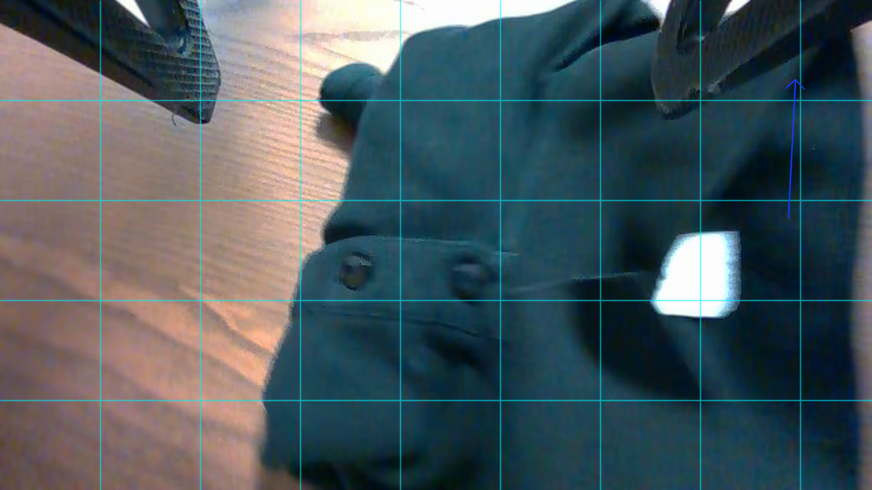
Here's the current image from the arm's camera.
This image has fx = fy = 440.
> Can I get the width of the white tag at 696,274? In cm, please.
3.7
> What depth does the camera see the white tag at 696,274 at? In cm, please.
20.2
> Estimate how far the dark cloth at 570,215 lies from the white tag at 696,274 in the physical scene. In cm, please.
6.3
